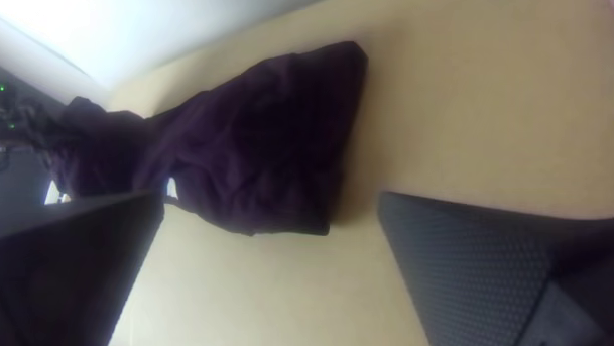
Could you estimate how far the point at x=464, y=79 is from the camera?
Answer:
about 11.4 inches
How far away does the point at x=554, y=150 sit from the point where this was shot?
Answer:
about 8.8 inches
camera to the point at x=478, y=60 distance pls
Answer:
about 11.2 inches
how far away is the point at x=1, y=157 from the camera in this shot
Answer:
about 16.2 inches
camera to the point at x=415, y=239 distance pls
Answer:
about 3.5 inches
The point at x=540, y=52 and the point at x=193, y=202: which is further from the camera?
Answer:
the point at x=193, y=202
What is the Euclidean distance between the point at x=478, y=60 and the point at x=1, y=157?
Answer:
about 27.0 inches
